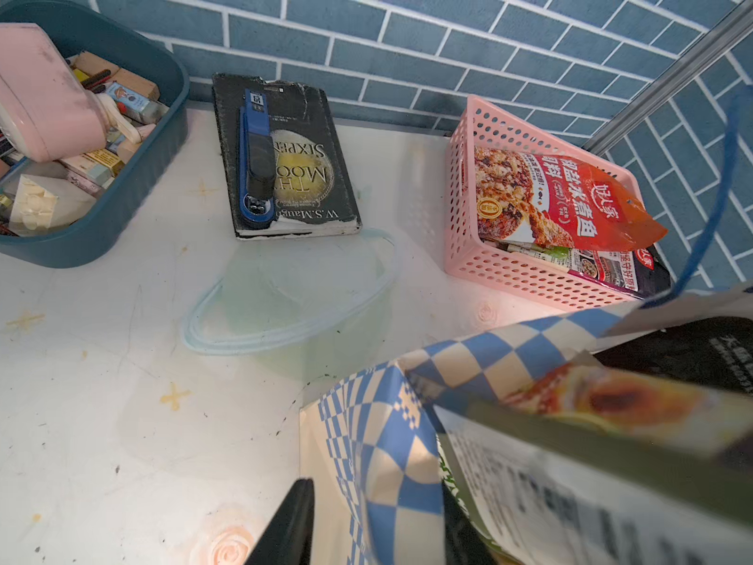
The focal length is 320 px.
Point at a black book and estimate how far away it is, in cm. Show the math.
Location: (316, 208)
Opposite edges: (224, 163), (339, 144)
Size in the image = √((339 - 224)² + (163 - 144)²) = 117 px
Actual size ≈ 14.5 cm
Distance = focal length × actual size / size in the image = 320 × 14.5 / 117 = 39.7 cm
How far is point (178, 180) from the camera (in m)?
0.35
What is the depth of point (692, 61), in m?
0.55
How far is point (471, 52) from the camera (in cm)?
44.9
